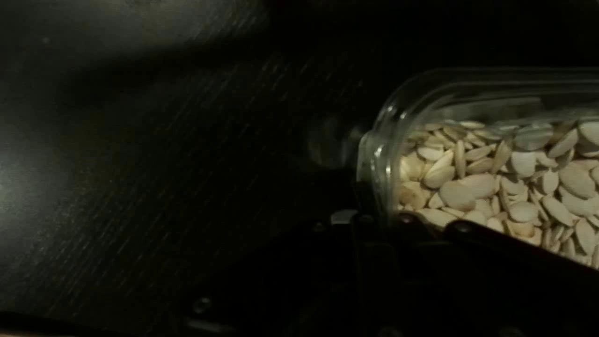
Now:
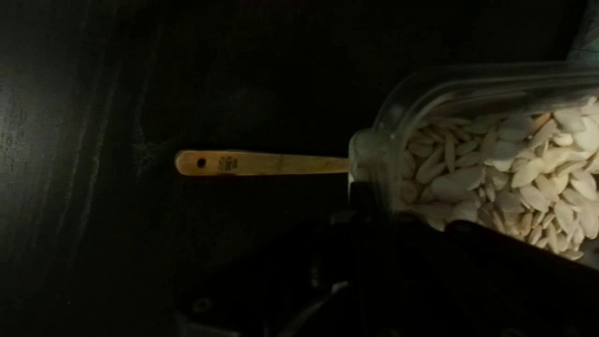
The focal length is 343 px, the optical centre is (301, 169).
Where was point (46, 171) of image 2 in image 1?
out of view
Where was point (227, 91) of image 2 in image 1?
[92, 234]
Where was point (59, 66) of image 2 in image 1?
out of view
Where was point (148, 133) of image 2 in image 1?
out of view
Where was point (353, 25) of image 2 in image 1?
[335, 168]
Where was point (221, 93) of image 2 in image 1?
[79, 236]
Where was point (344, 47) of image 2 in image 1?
[315, 198]
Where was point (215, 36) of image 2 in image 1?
[88, 143]
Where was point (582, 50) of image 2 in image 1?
out of view
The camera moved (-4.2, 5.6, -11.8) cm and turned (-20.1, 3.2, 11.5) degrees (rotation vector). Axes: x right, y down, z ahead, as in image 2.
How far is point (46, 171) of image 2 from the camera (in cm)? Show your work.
In image 1: out of view, so can't triangulate
Depth by eye ≈ 25.2 cm
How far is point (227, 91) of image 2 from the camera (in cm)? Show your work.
In image 1: (92, 234)
Lens distortion: small
With the camera's turn undone = (92, 234) rotated by (20.1, -3.2, -11.5) degrees = (76, 156)
Parallax in x = 76 - 227 = -151 px
Pixels from centre = 76 - 301 = -225 px
Depth = (focal length * move right - pixels from centre * move ahead) / parallax = (343 * (-4.2) - (-225) * (-11.8)) / (-151) = (-1440.6 - 2655) / (-151) = -4095.6 / (-151) = 27.1 cm
